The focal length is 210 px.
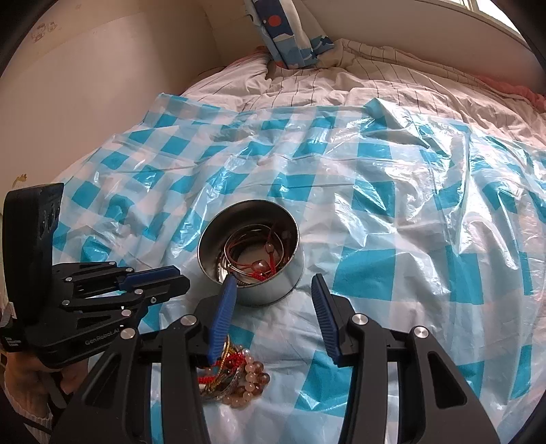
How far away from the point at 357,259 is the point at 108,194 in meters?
0.44

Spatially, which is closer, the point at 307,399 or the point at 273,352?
the point at 307,399

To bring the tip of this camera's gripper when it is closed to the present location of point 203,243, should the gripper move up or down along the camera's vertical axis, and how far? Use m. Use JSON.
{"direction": "up", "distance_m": 0.022}

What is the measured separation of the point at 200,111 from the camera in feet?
1.66

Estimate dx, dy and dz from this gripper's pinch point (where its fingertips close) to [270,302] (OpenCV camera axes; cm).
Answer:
(-0.5, 3.3, 6.3)

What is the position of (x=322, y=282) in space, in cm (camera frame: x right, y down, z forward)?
(2.7, 2.9, 11.1)

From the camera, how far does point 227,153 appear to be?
1.278ft

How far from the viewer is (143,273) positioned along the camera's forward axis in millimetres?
154

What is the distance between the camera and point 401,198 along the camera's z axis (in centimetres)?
22.6

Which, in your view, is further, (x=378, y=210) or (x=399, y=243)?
(x=378, y=210)

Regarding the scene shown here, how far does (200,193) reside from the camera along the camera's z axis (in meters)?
0.29

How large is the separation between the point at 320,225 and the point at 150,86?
3.038 ft

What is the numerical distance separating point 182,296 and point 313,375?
0.510 ft

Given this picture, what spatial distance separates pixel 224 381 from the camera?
0.433 feet

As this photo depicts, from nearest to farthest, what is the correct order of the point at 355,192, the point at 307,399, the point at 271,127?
the point at 307,399 < the point at 355,192 < the point at 271,127

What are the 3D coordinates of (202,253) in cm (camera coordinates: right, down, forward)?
(-7.0, 2.4, 19.5)

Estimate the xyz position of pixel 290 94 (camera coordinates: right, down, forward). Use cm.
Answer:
(4.8, -39.8, 53.0)

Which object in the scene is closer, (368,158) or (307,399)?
(307,399)

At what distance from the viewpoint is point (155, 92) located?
65.8 cm

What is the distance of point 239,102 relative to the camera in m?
0.58

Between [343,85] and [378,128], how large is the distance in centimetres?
34.1

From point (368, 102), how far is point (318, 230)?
36.5 centimetres

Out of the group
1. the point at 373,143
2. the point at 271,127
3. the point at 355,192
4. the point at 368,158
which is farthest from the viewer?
the point at 271,127

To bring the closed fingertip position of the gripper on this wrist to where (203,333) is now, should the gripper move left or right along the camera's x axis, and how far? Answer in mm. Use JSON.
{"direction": "left", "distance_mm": 30}

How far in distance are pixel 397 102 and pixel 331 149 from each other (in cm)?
26.7

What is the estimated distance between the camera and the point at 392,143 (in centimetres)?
30.7

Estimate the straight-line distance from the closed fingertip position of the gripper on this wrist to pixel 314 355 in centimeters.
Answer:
7.7
